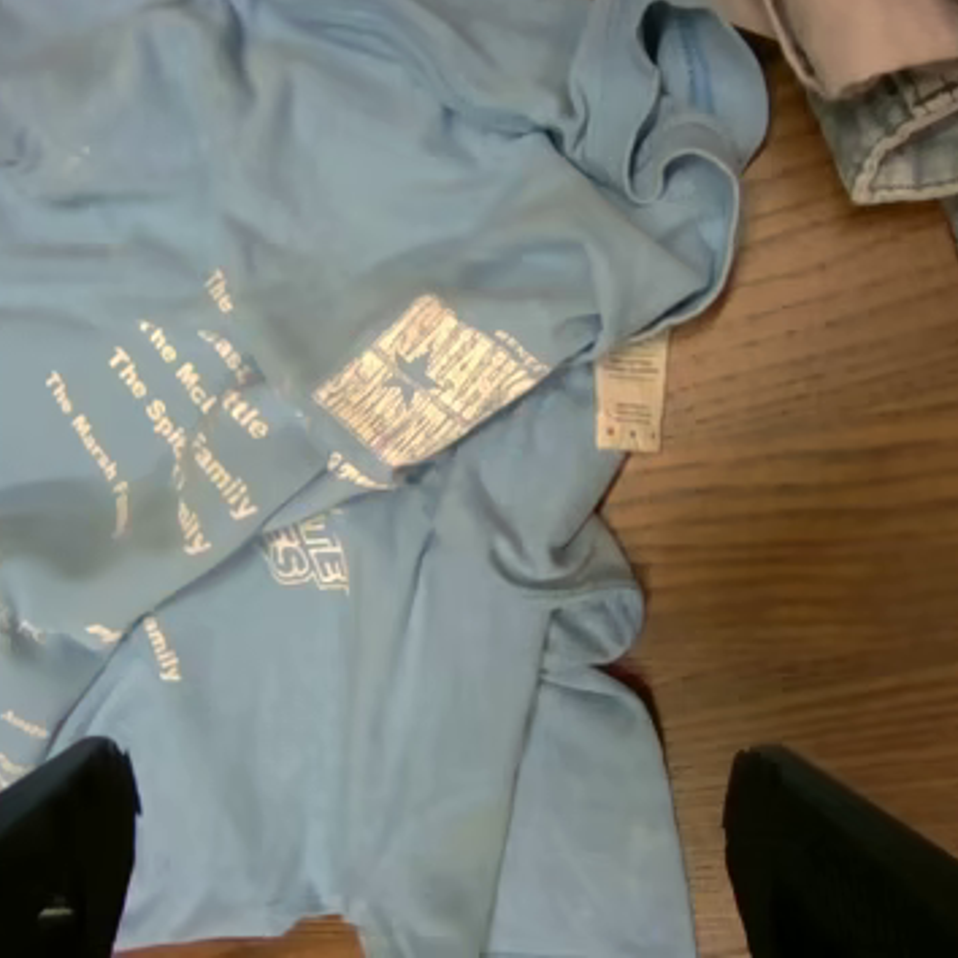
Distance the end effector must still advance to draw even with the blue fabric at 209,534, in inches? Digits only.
8.9
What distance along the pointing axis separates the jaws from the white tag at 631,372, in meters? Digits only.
0.201
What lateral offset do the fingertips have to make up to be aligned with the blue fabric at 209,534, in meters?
left: 0.086
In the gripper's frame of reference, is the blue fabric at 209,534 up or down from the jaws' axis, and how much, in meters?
down: 0.094
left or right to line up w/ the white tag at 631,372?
right
